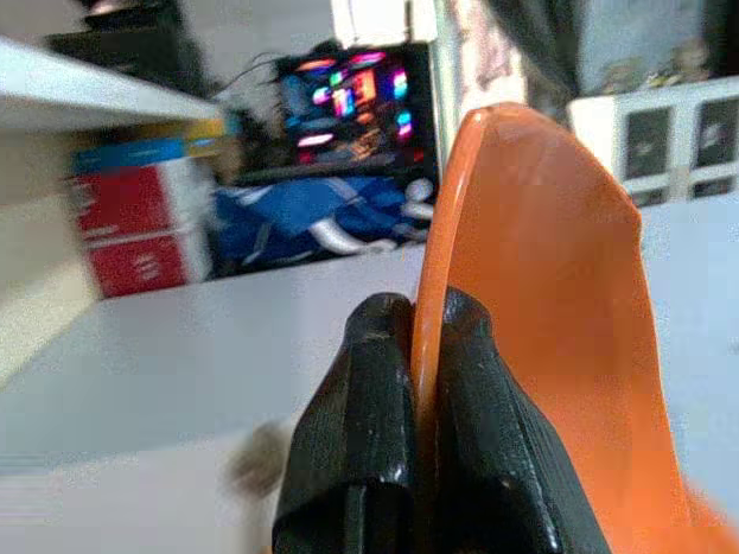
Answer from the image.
Query: Which sits in front relative to the camera, the red boxes at (140, 228) or the spot at (355, 316)?
Result: the spot at (355, 316)
Query: what depth is the spot at (316, 237) at
Result: about 87 centimeters
Query: What's the length of the vector from the spot at (316, 237) to the red boxes at (140, 228)?
Result: about 29 centimeters
